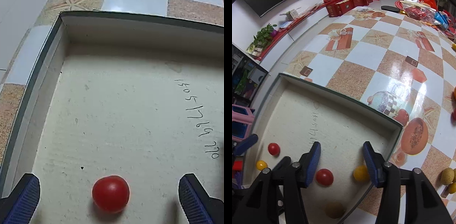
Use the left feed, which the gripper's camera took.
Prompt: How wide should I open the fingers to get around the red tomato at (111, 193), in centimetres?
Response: 2.1 centimetres

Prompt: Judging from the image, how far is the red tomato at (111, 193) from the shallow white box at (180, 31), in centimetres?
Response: 12.2 centimetres

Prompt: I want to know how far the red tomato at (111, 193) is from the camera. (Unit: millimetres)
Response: 119 millimetres

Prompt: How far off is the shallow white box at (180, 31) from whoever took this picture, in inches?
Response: 6.0 inches

